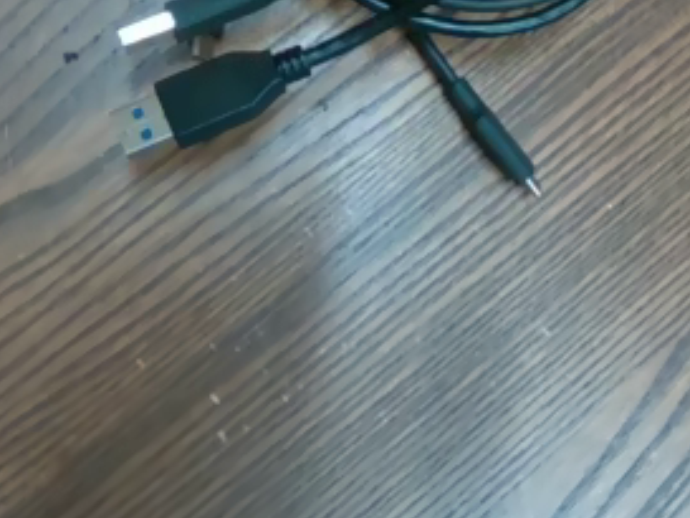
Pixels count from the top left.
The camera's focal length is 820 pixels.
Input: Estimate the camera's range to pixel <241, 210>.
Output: 234 millimetres
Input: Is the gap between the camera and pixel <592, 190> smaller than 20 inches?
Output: yes
